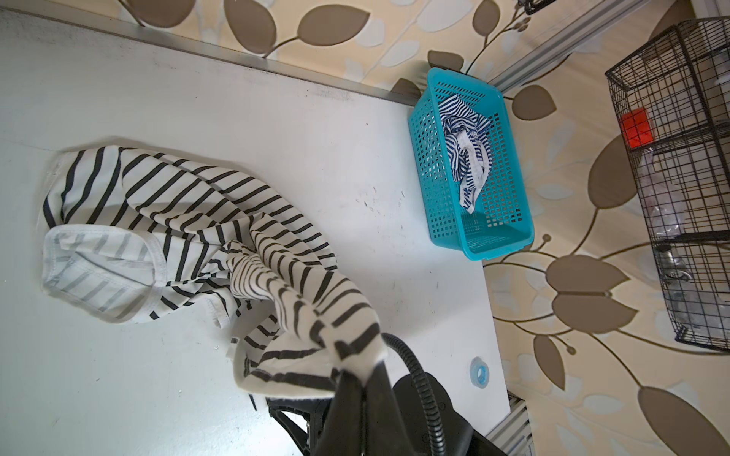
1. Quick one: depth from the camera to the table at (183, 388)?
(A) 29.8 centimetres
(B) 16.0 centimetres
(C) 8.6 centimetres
(A) 29.8 centimetres
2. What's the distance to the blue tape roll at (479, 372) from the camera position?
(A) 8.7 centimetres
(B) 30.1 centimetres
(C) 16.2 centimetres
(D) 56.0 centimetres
(D) 56.0 centimetres
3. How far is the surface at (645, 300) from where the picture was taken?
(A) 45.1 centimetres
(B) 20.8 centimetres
(A) 45.1 centimetres
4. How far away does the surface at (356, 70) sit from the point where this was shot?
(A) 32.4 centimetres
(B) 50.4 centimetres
(B) 50.4 centimetres
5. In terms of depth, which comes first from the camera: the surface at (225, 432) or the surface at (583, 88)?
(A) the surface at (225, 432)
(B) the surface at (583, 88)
(A) the surface at (225, 432)
